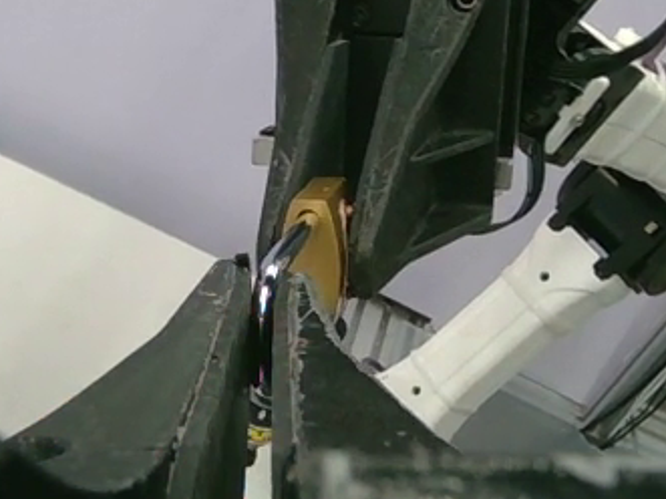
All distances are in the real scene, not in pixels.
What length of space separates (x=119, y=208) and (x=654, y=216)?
0.608 m

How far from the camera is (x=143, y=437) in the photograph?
7.8cm

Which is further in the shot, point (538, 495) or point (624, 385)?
point (624, 385)

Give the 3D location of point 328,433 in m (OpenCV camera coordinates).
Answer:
(0.000, 0.017, 0.081)

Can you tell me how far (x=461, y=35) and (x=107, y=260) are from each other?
707 mm

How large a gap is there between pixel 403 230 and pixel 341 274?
2.5cm

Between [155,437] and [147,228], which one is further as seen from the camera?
[147,228]

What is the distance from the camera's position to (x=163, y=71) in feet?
2.869

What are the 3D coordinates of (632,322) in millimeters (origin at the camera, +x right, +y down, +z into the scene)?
(309, 75, 921)

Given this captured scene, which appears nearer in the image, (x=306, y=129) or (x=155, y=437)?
(x=155, y=437)

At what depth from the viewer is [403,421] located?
0.281 feet

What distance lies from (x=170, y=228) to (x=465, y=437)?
391 millimetres

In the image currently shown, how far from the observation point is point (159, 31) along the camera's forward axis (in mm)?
850

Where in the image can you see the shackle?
(272, 270)

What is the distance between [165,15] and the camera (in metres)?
0.837

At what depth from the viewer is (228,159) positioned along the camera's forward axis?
916mm

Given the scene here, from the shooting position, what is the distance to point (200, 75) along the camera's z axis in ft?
2.846

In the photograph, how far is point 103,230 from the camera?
0.893m
